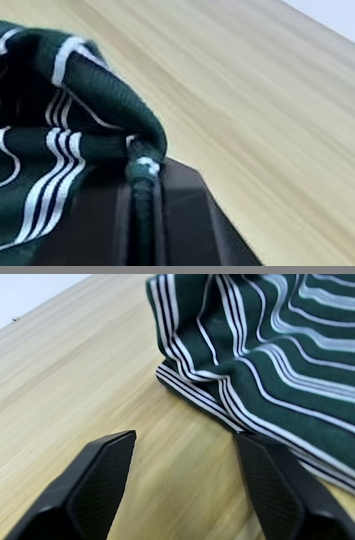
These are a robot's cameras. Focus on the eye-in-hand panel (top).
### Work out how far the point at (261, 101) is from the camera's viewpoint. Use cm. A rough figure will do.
39 centimetres

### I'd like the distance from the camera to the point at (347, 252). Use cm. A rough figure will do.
26 centimetres

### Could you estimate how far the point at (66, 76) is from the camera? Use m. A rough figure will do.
0.09 metres

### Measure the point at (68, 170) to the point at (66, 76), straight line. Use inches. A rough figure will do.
1 inch

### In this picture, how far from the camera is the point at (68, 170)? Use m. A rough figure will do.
0.10 metres

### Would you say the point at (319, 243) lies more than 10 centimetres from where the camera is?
yes

